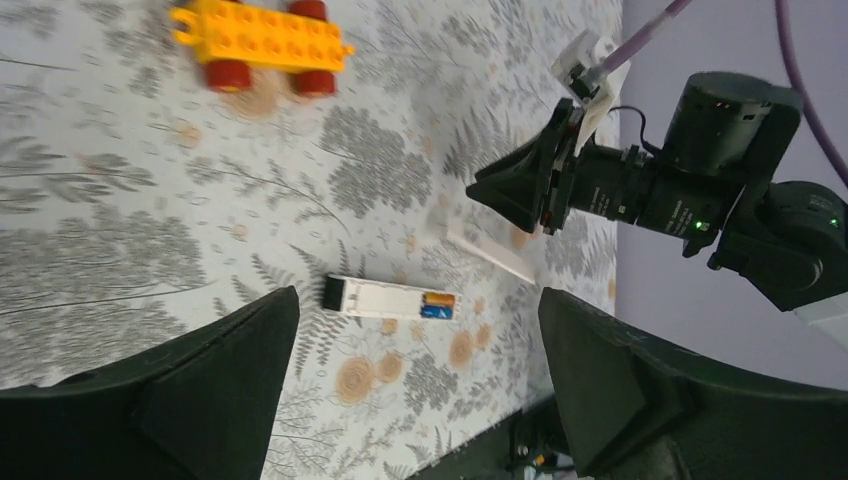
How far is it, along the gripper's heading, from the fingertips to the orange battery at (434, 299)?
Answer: 0.136 meters.
